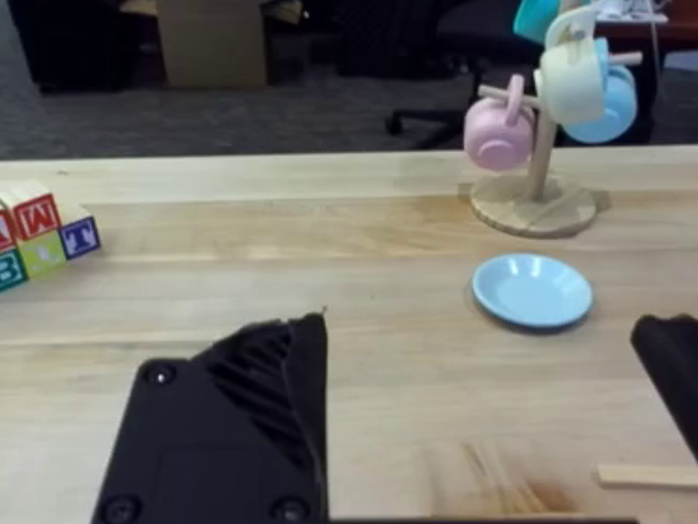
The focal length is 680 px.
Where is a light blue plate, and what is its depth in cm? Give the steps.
Pixel: (530, 291)
Edges: (473, 276), (589, 305)
Apparent span = √((589 - 473)² + (305 - 276)²) = 120 px
Physical span ≈ 7.9 cm
Distance = focal length × physical span / apparent span = 680 × 7.9 / 120 = 44.8 cm
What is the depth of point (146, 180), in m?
0.628
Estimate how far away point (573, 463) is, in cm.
36.3
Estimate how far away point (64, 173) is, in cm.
64.1
